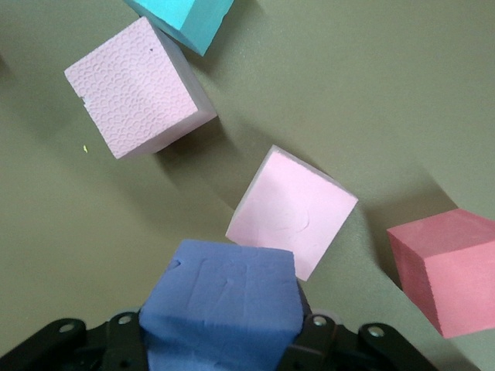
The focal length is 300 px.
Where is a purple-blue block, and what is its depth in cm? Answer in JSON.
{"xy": [222, 309], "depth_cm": 11.1}
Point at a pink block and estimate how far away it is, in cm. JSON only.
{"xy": [292, 209], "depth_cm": 18.4}
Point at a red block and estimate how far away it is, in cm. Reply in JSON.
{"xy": [444, 251], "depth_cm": 18.5}
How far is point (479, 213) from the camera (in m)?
0.236
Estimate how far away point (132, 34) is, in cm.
16.7
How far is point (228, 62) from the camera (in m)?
0.226
